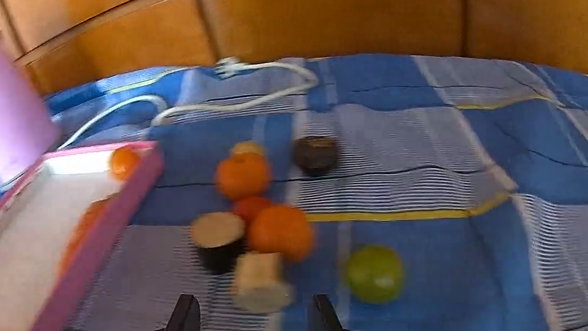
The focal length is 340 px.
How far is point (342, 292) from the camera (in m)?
0.187
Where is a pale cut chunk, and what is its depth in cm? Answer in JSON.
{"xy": [260, 283], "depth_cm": 17.4}
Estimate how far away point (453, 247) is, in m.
0.187
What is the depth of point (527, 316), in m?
0.133
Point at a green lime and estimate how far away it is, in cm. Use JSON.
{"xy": [374, 273], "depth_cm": 16.5}
